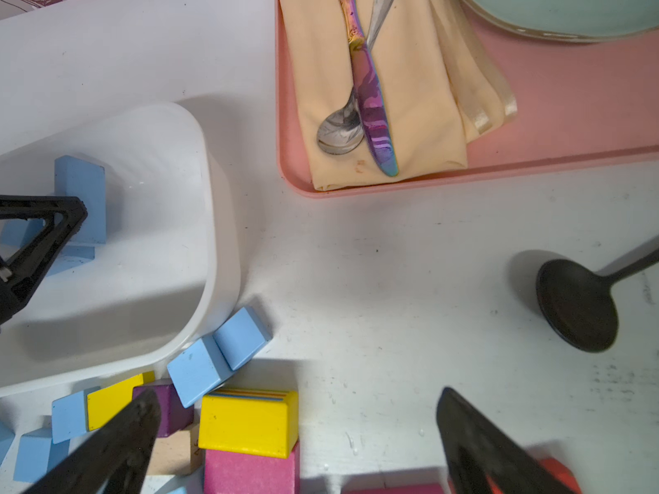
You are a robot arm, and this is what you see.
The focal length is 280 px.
Query: Would moving the blue cube seen at 241,336 rightward in the camera view bring it horizontally closer to the long blue building block seen at 68,408?
Result: No
Query: If I drag the blue cube seen at 241,336 straight away from the long blue building block seen at 68,408, which way does it move in the image, left or right?
Result: Right
